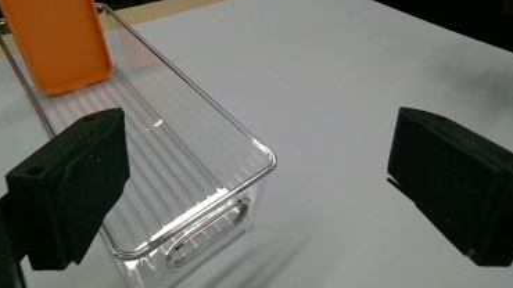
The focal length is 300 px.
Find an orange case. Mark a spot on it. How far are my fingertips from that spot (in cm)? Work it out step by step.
Where the fingertips would meet: at (265, 142), depth: about 11.4 cm
Orange case: at (50, 21), depth: about 27.7 cm
Ahead = object depth - fingertip depth = 27.7 - 11.4 = 16.3 cm
Right of the fingertips: about -18.5 cm
Down from the fingertips: about -10.1 cm
Straight-line distance = sqrt(ahead^2 + right^2 + down^2) = sqrt(16.3^2 + (-18.5)^2 + (-10.1)^2) = 26.6 cm
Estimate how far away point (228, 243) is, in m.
0.212
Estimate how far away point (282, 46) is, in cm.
43.1
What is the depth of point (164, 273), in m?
0.179
